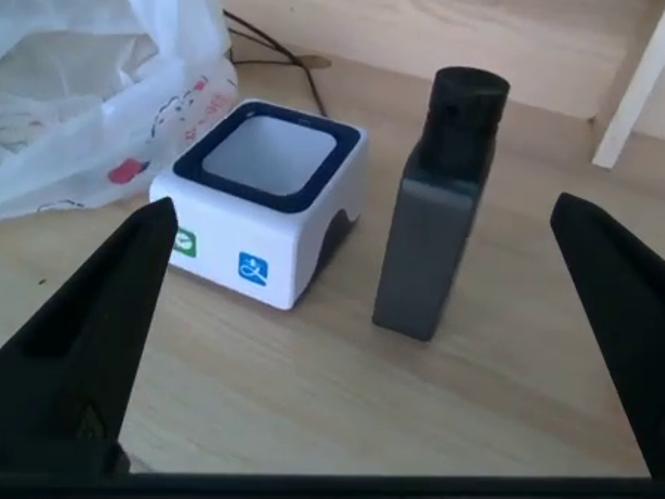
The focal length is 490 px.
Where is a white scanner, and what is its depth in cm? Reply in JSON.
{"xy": [256, 201], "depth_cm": 26.3}
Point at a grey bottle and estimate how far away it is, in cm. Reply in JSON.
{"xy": [437, 208], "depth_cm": 22.0}
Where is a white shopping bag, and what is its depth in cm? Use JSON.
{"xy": [23, 91], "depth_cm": 47.1}
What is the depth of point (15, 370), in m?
0.070
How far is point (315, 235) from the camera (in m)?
0.277
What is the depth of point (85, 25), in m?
0.464
